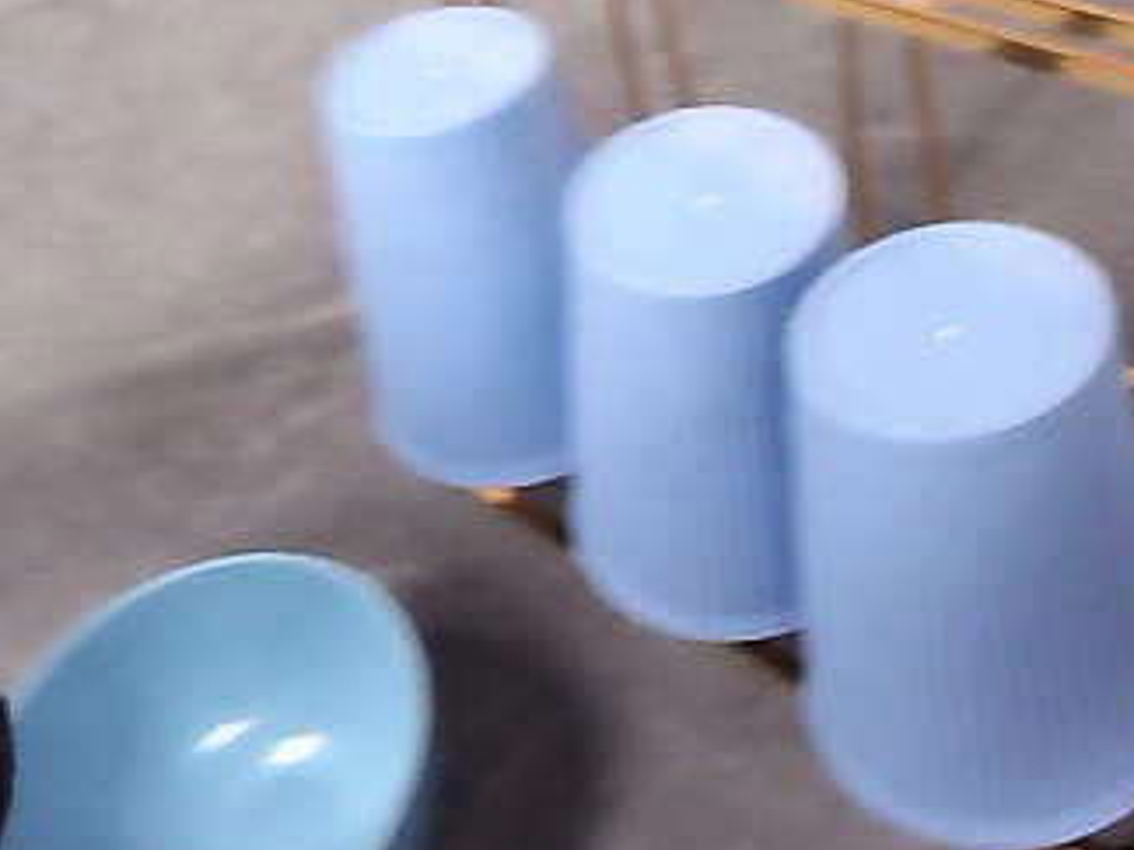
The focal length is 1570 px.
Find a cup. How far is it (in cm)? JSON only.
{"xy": [988, 571], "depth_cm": 27.7}
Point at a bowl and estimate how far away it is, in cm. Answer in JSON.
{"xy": [211, 848], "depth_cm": 40.9}
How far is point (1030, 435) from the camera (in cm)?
26.4
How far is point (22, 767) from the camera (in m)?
0.393
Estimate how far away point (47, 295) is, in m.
0.612
